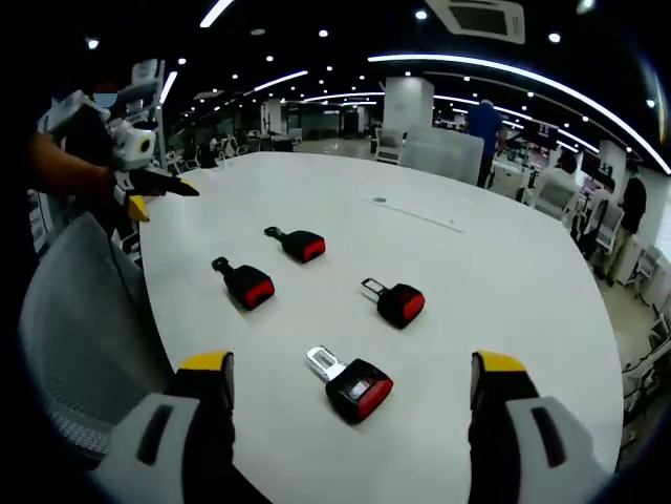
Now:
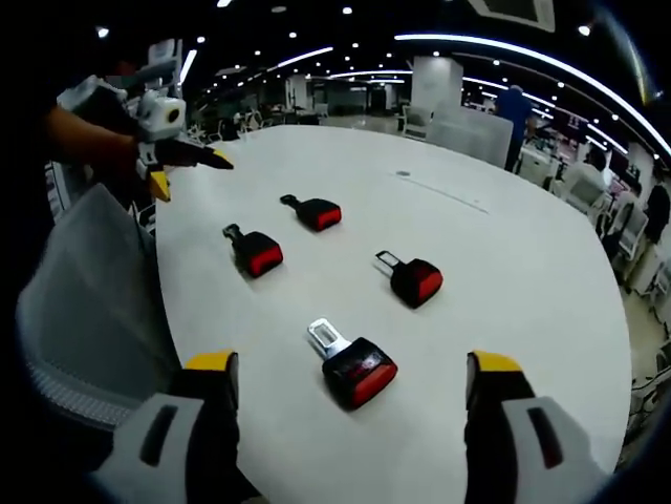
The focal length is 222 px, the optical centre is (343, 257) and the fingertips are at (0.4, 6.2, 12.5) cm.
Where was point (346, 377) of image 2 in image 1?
[349, 395]
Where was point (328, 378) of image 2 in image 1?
[332, 398]
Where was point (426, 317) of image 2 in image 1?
[413, 336]
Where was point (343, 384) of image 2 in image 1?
[347, 401]
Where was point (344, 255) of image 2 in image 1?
[331, 285]
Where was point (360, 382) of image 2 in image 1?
[362, 398]
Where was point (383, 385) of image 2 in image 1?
[381, 399]
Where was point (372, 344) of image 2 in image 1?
[369, 364]
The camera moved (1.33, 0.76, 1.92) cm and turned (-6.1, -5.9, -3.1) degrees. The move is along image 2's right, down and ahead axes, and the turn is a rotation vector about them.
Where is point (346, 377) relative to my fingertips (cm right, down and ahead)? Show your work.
Same point in image 1: (349, 395)
Lens distortion: too large to triangulate
Depth by eye ≈ 14.5 cm
Right of the camera ≈ 0.2 cm
Down from the camera ≈ 8.7 cm
Offset = (right, down, depth) − fingertips = (0.2, 8.7, 14.5) − (0.4, 6.2, 12.5) = (-0.2, 2.5, 2.0) cm
Between the fingers? no
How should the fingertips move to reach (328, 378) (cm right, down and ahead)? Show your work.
Same point in image 1: (332, 398)
Lens distortion: too large to triangulate
Depth by eye ≈ 15.6 cm
Right of the camera ≈ -1.2 cm
Down from the camera ≈ 9.5 cm
Offset = (right, down, depth) − fingertips = (-1.2, 9.5, 15.6) − (0.4, 6.2, 12.5) = (-1.6, 3.3, 3.1) cm
Between the fingers? no
